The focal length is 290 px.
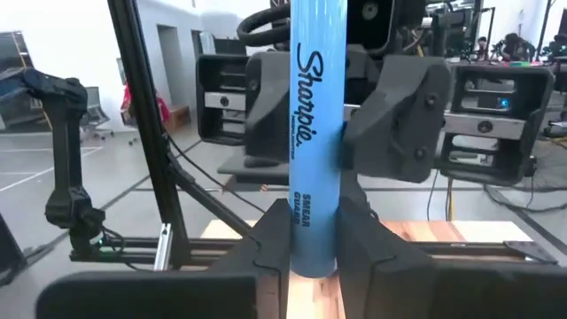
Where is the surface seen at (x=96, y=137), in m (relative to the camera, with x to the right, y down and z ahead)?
(-3.359, -0.436, 5.188)

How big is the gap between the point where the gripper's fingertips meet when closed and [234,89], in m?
0.105

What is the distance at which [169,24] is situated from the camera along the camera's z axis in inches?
212.47

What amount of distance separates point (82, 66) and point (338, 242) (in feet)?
19.856

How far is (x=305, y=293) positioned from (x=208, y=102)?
47.0 cm

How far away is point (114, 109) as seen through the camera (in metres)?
5.138

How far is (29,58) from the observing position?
4.574 meters

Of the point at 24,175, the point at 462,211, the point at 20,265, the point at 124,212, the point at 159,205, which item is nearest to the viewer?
the point at 159,205

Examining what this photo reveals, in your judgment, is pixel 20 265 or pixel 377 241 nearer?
pixel 377 241

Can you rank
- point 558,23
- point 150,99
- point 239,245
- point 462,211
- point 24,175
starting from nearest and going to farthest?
point 239,245, point 150,99, point 462,211, point 24,175, point 558,23

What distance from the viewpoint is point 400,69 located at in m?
0.129

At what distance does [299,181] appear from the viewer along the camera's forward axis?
3.59 inches

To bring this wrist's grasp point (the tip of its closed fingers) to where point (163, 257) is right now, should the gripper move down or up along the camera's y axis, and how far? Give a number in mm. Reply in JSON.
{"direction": "down", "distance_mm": 174}

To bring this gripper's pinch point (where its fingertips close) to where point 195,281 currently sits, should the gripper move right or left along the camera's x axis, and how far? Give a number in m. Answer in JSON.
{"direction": "left", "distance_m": 0.021}

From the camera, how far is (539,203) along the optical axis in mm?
2412

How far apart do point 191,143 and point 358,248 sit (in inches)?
183.44

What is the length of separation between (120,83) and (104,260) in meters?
5.280

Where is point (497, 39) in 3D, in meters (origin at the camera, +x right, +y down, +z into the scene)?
(3.573, -2.011, 4.668)

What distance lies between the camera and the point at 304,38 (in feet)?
0.265

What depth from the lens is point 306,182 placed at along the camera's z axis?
90mm

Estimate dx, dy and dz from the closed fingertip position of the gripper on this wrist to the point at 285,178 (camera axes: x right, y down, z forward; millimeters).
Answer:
(7, 38, 851)

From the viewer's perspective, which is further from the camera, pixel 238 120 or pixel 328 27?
pixel 238 120

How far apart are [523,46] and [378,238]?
6033mm

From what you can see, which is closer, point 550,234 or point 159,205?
point 159,205

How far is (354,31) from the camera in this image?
168mm

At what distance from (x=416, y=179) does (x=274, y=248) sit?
9.4 cm

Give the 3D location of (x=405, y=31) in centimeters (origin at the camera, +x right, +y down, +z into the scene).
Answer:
(7.1, -7.4, 16.3)
